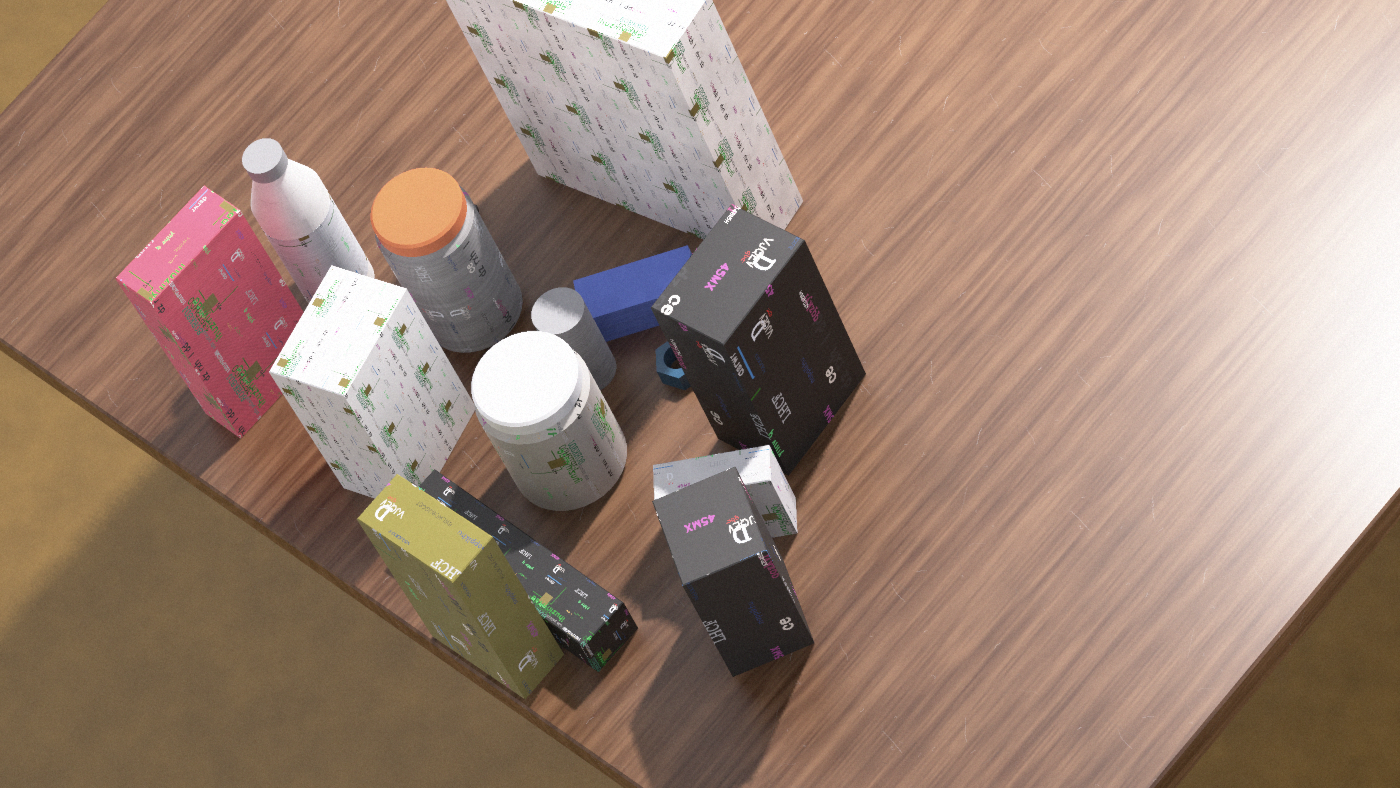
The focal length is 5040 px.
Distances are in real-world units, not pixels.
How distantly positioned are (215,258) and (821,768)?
0.566m

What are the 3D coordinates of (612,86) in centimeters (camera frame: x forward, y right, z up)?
(350.0, -6.1, 21.3)

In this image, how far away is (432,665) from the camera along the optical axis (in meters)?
4.578

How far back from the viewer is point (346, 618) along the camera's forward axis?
463.0 centimetres

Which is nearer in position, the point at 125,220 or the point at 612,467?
the point at 612,467

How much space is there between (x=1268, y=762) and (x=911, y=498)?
36.10 inches

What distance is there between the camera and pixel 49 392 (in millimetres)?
4858

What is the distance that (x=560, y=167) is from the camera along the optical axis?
3680 millimetres

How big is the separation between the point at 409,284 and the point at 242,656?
1131 mm

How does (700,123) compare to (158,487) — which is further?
(158,487)

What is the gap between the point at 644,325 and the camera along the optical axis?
361.3 cm

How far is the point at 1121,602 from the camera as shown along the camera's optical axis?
3.396 meters

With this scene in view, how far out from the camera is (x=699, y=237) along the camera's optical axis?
143.53 inches

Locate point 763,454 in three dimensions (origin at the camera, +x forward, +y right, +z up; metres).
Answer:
(3.445, 0.043, -0.041)

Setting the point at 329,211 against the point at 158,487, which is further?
the point at 158,487

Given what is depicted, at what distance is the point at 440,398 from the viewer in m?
3.572

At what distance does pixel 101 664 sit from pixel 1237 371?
1.546 meters
